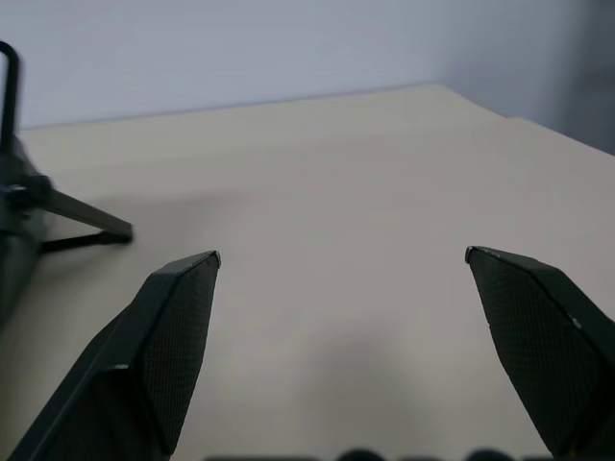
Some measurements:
* **nearer item, the spot at pixel (16, 181) vs the spot at pixel (53, 263):** the spot at pixel (16, 181)
* **nearer item, the spot at pixel (387, 382) vs the spot at pixel (539, 352):** the spot at pixel (539, 352)
* **range to the spot at pixel (585, 351):** 6.1 cm
